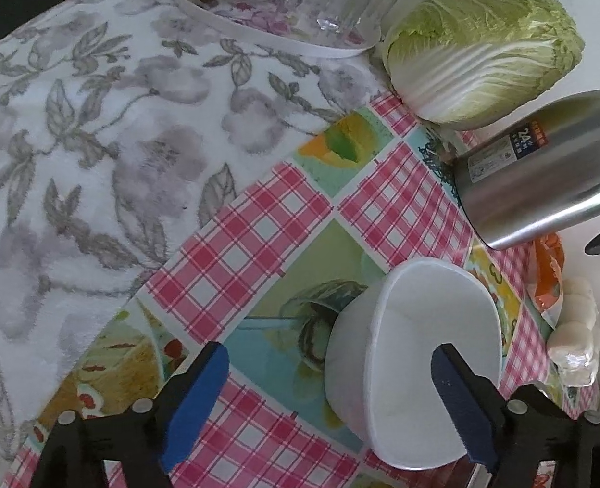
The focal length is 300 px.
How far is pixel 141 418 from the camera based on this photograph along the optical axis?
0.062 meters

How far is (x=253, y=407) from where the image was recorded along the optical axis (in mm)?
143

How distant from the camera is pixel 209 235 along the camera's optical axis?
0.538ft

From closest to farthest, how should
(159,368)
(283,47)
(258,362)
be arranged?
(159,368) → (258,362) → (283,47)

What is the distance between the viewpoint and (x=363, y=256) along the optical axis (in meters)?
0.202

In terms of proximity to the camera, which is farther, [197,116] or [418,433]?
[197,116]

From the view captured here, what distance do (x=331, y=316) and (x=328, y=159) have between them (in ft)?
0.377

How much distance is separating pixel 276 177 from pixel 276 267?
6.1cm

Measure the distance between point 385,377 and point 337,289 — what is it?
0.226 feet

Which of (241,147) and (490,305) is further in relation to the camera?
(241,147)

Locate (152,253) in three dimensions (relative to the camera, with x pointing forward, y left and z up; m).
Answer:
(0.147, 0.081, -0.004)

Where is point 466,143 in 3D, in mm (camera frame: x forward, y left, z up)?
(334, -218, 139)

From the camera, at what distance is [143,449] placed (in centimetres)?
5.2

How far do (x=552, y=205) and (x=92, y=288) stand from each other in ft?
1.189

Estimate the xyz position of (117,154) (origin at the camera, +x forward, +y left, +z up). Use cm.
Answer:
(15.2, 11.4, 5.6)

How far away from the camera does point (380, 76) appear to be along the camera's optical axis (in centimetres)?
29.0

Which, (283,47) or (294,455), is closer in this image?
(294,455)

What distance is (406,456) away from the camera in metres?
0.106

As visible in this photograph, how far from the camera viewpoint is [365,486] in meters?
0.148

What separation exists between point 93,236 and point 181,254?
0.054m

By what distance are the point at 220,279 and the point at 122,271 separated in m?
0.056

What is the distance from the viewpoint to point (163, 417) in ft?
0.212

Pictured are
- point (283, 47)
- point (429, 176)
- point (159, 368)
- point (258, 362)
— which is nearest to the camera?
point (159, 368)
